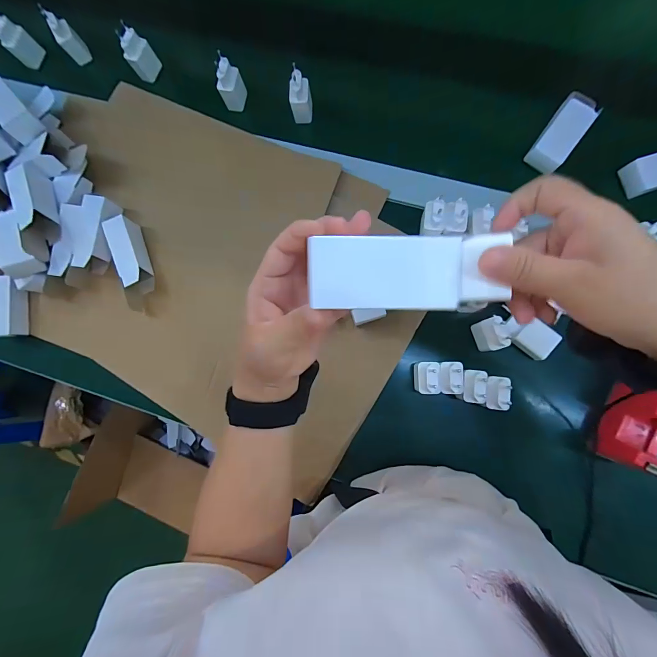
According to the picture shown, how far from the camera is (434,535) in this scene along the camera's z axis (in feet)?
0.710

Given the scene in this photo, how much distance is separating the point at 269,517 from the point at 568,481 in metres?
0.395

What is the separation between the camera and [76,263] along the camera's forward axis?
0.487 meters

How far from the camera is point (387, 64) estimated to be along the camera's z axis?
539 millimetres

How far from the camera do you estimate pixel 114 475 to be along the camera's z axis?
33.75 inches

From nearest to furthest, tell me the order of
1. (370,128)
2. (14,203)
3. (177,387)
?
(14,203) → (370,128) → (177,387)

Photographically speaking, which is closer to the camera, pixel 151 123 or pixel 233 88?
pixel 233 88

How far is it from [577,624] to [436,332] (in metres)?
0.461

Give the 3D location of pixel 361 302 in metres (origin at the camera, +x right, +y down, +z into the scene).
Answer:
(0.020, -0.016, 0.214)

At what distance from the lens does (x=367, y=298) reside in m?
0.214

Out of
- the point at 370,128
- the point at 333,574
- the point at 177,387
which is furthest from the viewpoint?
the point at 177,387

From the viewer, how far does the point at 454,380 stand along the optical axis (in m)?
0.413

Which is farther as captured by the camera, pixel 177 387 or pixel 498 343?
pixel 177 387

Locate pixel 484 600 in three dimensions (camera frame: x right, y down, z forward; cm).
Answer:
(8.0, 13.9, 17.7)

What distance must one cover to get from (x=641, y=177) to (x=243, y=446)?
59.2cm

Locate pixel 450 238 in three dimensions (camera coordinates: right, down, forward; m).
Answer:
(0.073, -0.053, 0.206)

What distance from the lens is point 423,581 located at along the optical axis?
18.4 centimetres

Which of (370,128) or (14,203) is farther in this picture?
(370,128)

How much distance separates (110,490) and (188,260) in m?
0.620

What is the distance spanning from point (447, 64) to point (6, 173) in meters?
0.653

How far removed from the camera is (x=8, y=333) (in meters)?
0.499

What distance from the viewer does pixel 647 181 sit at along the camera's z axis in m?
0.455

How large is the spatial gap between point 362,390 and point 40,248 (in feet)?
1.613
